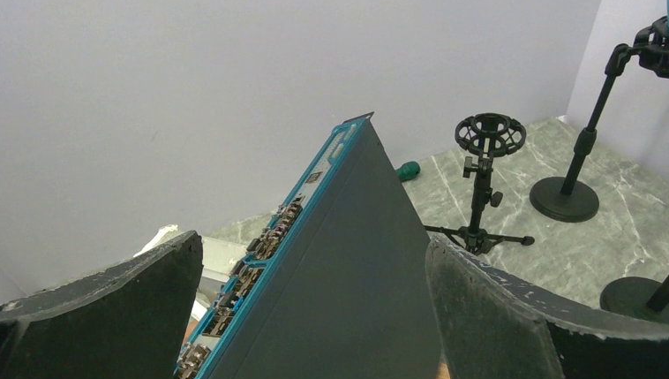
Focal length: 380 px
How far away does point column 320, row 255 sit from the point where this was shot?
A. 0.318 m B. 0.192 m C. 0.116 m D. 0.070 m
A
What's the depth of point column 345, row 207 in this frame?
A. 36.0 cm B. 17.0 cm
A
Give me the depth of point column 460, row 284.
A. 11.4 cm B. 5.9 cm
A
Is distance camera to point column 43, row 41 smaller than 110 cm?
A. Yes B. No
A
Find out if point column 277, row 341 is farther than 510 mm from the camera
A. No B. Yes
A
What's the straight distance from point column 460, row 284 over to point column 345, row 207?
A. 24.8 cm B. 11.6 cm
A
